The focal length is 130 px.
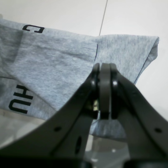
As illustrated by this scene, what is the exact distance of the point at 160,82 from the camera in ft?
0.64

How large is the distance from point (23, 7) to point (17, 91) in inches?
6.38

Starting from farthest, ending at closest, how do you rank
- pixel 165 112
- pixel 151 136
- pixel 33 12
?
pixel 33 12
pixel 165 112
pixel 151 136

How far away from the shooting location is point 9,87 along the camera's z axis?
25.8cm

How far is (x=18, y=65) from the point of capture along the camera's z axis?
0.25m

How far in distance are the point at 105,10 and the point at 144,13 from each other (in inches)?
2.82

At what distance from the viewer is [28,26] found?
0.787 feet

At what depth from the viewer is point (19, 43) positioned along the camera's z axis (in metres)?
0.24

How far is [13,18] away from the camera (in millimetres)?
273

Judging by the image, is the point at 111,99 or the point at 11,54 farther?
the point at 11,54

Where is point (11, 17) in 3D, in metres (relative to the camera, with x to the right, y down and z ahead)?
(-0.137, -0.128, 0.275)

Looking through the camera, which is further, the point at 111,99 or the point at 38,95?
the point at 38,95

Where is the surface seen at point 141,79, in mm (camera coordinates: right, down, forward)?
(97, -8, 205)

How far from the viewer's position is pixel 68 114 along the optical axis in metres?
0.07

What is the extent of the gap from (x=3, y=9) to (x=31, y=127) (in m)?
0.23

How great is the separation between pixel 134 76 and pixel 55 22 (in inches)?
6.93

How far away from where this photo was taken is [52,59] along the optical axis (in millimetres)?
229
